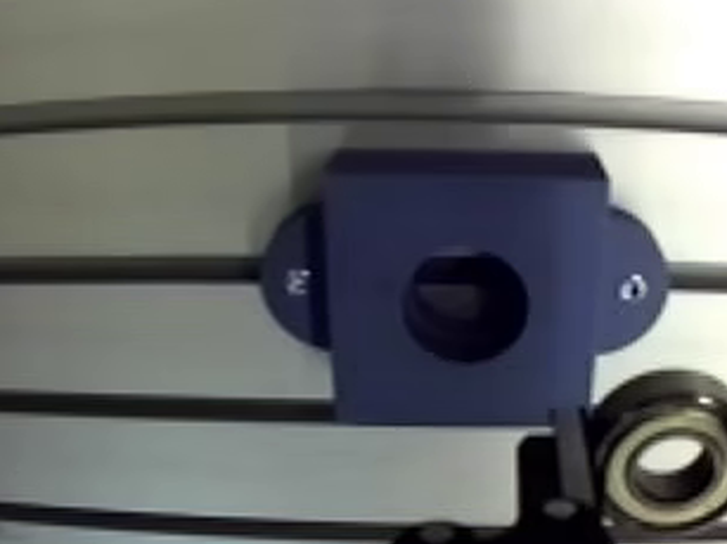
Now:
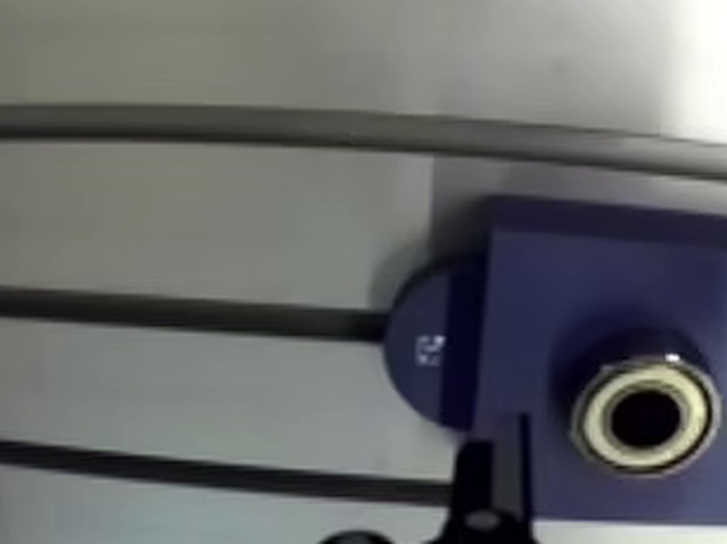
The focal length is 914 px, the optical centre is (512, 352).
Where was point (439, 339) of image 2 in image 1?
[305, 273]
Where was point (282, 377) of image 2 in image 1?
[194, 317]
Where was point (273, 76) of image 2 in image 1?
[164, 70]
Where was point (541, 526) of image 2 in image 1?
[423, 438]
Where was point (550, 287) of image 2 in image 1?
[383, 219]
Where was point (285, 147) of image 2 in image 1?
[178, 126]
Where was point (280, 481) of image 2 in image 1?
[203, 409]
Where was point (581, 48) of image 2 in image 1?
[403, 24]
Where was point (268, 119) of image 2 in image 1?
[166, 105]
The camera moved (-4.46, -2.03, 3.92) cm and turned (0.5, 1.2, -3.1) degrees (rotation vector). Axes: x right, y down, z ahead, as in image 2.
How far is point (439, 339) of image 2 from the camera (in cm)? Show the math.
Match in image 1: (305, 273)
Lens distortion: small
Without the rotation = (305, 273) rotated by (-0.5, -1.2, 3.1) degrees = (289, 269)
Shift in x = 289 − 439 = -150 px
Pixels from centre = 289 − 512 = -223 px
Depth = (focal length × move right − pixels from centre × move ahead) / shift = (914 × (-4.46) − (-223) × 3.92) / (-150) = (-4076.44 − (-874.16)) / (-150) = -3202.28 / (-150) = 21.3 cm
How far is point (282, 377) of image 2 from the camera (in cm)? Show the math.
Match in image 1: (194, 317)
Lens distortion: too large to triangulate
Estimated depth ≈ 23.1 cm
